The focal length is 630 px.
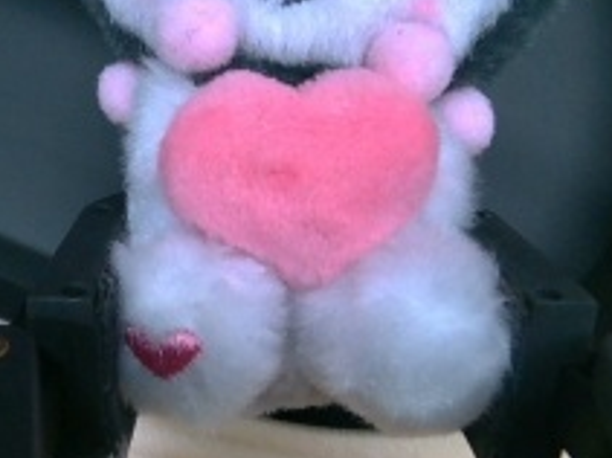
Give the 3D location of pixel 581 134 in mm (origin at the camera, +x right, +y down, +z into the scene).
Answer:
(62, -22, 151)

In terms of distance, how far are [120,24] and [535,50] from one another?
0.361 feet

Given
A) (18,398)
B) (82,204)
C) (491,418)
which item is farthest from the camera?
(82,204)

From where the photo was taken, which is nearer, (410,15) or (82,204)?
(410,15)

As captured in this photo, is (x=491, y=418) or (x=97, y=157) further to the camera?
(x=97, y=157)

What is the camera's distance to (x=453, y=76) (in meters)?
0.07

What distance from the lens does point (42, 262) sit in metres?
0.13

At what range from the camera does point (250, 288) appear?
0.202 ft

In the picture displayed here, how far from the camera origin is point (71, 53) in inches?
5.28

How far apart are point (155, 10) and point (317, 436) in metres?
0.11

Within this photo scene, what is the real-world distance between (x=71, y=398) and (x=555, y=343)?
0.06 metres

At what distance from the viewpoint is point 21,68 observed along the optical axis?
0.13m

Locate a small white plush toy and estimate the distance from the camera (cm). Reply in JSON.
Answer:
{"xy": [300, 163], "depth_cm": 5.7}

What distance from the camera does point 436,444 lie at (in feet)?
0.48

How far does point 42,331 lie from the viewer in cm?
7.0

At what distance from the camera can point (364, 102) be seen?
0.06 meters

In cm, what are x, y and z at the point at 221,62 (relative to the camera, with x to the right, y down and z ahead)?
(-0.9, -1.7, 6.4)
